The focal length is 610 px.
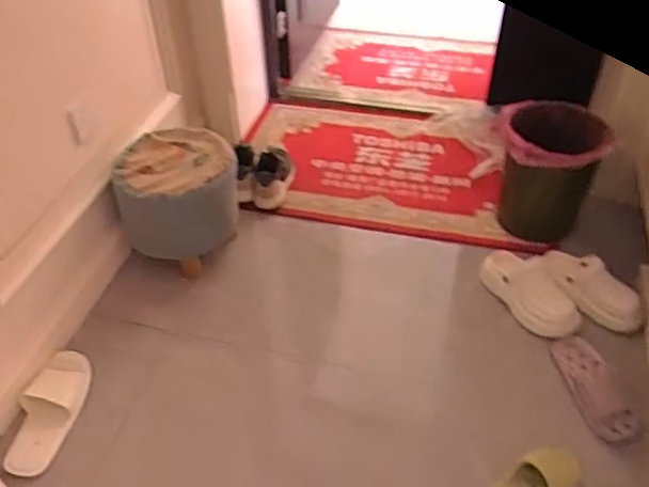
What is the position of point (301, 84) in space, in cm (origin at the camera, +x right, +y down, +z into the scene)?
(-8.6, -59.6, 230.5)

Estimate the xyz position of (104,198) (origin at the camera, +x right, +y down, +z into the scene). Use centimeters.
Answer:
(-52.4, -10.8, 145.5)

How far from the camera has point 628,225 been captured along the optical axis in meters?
1.485

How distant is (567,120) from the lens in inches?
60.63

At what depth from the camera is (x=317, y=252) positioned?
1.777 m

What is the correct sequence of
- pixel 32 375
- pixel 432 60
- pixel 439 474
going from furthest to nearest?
pixel 432 60 > pixel 32 375 > pixel 439 474

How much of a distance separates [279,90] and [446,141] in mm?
864

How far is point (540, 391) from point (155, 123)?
1436 mm

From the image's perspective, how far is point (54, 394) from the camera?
4.244 feet

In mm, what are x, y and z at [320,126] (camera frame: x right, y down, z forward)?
(-12, -386, 2021)

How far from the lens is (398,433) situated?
1.266 meters

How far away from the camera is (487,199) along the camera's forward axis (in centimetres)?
173.3

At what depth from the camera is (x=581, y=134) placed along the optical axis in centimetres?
158.2

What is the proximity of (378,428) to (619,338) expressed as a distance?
0.562 meters

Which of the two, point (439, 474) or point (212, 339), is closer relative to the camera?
point (439, 474)

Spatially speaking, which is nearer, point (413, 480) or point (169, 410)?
point (413, 480)

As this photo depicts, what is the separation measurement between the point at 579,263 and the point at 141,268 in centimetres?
105.2

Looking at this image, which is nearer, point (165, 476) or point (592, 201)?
point (165, 476)

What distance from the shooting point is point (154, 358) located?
1444 mm

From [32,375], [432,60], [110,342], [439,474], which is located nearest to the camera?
[439,474]

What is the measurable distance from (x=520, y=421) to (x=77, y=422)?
0.918 meters

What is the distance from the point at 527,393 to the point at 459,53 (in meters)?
1.448

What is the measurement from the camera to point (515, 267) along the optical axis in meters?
1.429
